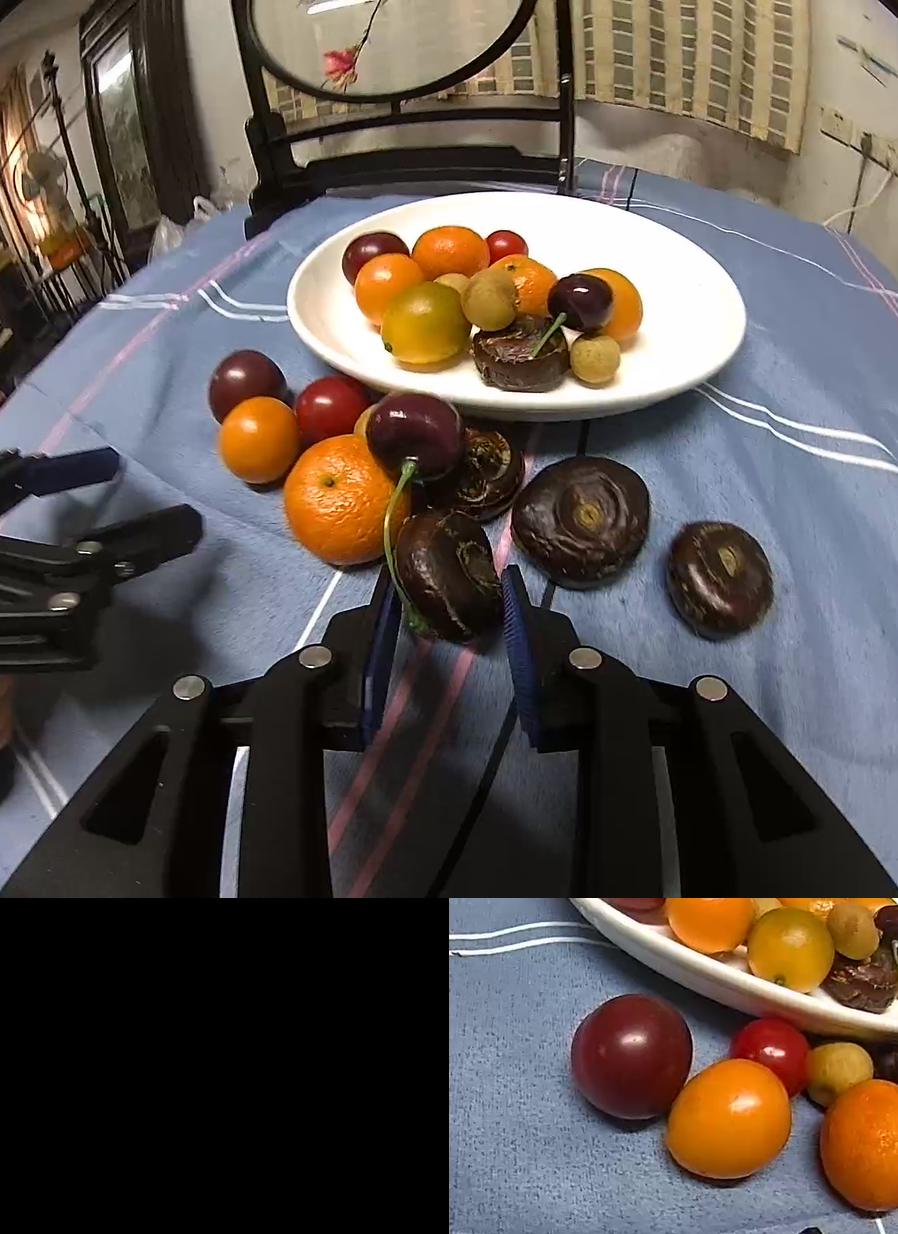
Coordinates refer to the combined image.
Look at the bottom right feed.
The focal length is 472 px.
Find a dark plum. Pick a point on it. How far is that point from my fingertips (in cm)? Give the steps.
Where the fingertips would meet: at (608, 1230), depth: about 13.1 cm
Dark plum: at (632, 1055), depth: about 13.4 cm
Forward = object depth - fingertip depth = 13.4 - 13.1 = 0.3 cm
Right of the fingertips: about 0.7 cm
Down from the fingertips: about -5.0 cm
Total distance = sqrt(forward^2 + right^2 + down^2) = sqrt(0.3^2 + 0.7^2 + (-5.0)^2) = 5.1 cm
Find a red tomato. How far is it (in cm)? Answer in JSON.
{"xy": [770, 1050], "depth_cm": 15.1}
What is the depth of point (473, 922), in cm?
21.5
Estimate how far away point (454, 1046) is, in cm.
16.5
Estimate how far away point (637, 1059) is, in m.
0.134
